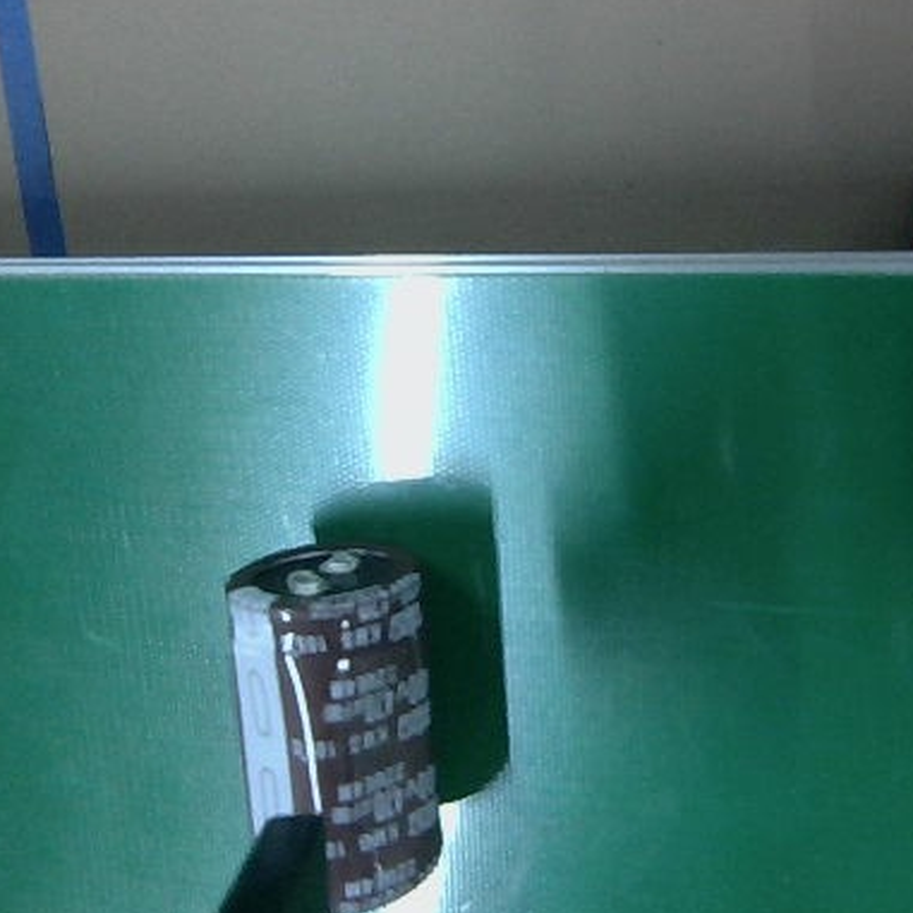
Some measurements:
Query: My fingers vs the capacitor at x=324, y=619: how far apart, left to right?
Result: Left 0.045m
